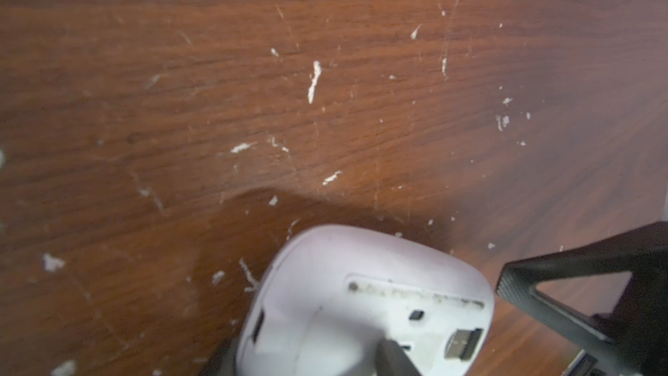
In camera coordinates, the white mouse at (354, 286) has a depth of 9 cm.
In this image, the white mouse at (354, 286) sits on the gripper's right.
